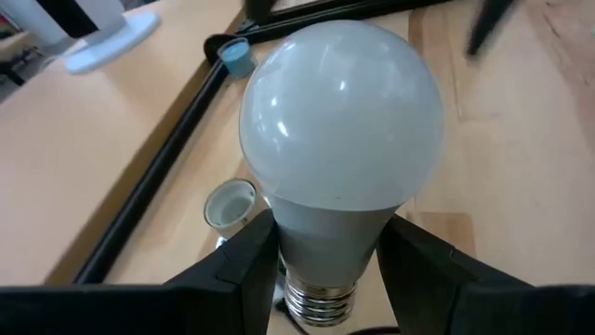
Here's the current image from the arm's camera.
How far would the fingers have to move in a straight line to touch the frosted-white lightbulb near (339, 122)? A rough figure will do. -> around 5cm
